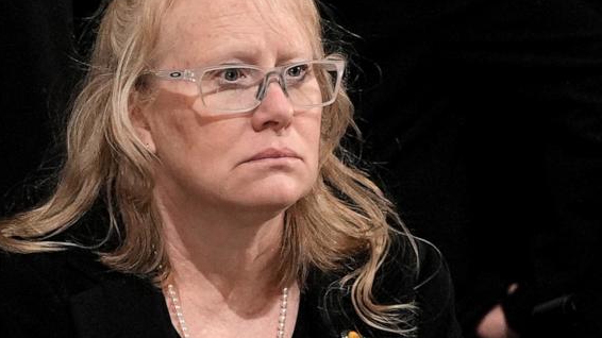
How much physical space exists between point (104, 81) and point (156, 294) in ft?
1.52

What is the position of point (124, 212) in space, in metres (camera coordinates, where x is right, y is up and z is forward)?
(-0.30, -0.07, 5.96)

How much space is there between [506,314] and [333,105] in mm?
1282

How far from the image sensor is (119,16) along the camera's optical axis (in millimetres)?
6145

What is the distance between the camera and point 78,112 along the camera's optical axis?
617 cm

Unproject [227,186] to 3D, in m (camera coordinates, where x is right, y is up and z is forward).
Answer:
(-0.12, -0.03, 5.68)

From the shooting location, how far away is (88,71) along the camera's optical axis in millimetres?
6277

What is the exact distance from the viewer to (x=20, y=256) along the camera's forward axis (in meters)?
5.82

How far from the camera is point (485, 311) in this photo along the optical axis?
7.49 meters

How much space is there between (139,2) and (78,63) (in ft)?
1.59

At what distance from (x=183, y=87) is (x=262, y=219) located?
26 cm

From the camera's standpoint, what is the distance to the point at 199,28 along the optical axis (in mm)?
5821

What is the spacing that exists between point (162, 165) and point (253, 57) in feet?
0.97

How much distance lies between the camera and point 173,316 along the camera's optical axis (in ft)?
19.2

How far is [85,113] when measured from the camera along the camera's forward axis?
241 inches

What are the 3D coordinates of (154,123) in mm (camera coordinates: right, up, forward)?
(-244, 76, 5906)

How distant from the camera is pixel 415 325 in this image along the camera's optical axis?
19.8ft

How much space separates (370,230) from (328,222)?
0.08m
